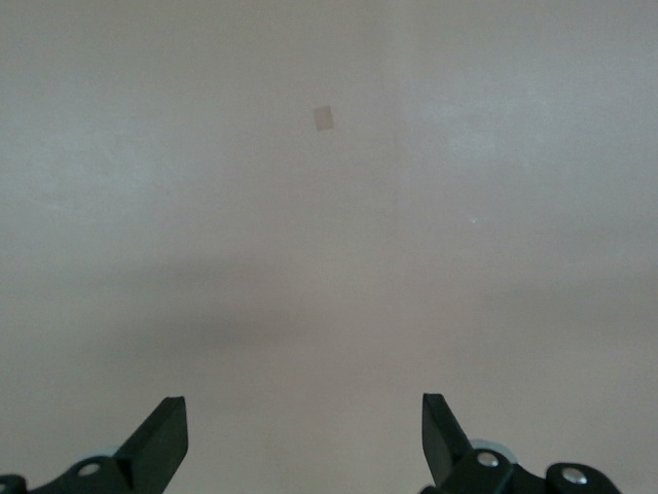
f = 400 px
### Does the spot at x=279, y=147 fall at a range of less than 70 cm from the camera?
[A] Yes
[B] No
A

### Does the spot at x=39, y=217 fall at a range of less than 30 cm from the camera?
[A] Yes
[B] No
B

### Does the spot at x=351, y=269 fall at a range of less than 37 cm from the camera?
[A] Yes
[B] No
B

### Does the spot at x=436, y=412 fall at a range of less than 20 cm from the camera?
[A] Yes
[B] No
A

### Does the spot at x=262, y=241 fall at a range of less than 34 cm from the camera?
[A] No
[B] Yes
A

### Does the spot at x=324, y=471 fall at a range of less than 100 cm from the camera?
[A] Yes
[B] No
A

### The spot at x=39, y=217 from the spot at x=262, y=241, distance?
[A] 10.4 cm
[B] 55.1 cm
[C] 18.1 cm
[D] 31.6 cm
D

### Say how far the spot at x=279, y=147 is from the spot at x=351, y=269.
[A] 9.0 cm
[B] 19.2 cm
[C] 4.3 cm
B

